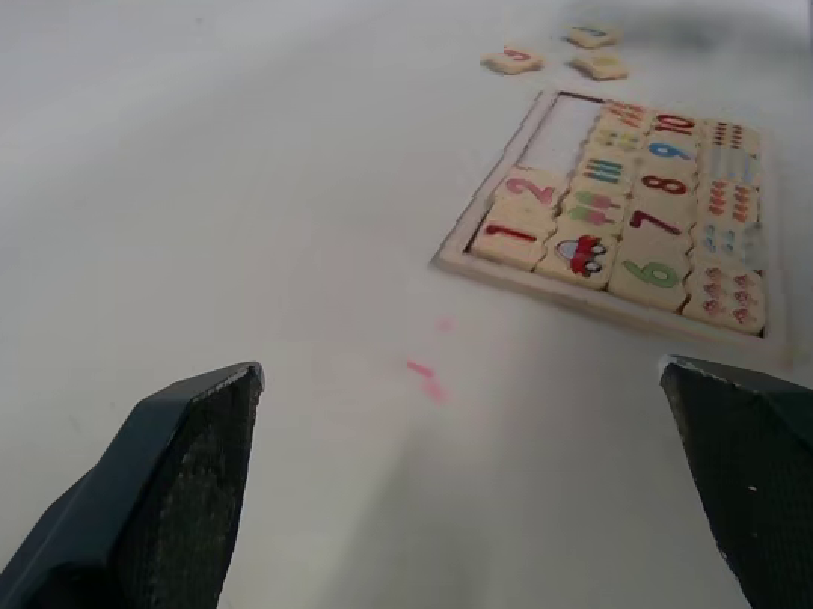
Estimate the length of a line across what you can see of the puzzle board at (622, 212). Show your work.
Real size ≈ 13.6 cm
Opposite edges: (481, 185), (779, 243)
Apparent size = √((779 - 481)² + (243 - 185)²) = 304 px
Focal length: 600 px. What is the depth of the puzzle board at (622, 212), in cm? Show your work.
Depth = focal length × real size / apparent size = 600 × 13.6 / 304 = 26.8 cm
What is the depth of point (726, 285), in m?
0.235
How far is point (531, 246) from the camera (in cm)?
24.5
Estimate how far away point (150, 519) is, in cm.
6.1
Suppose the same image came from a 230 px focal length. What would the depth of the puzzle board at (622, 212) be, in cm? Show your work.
Depth = focal length × real size / apparent size = 230 × 13.6 / 304 = 10.3 cm
